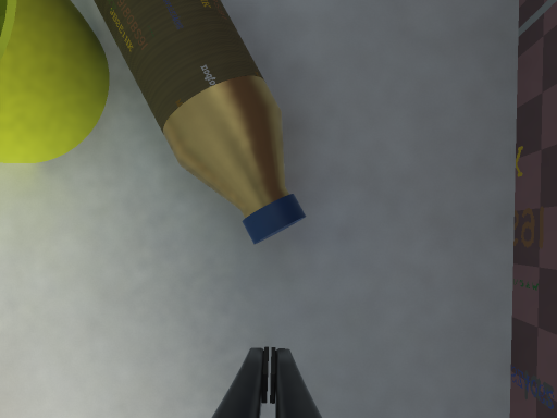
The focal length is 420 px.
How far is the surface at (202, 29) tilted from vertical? approx. 62°
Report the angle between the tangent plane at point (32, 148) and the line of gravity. approx. 5°
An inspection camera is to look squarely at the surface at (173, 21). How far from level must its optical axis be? approx. 83°
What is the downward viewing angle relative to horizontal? approx. 85°
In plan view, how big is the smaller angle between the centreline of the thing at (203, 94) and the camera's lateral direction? approx. 62°
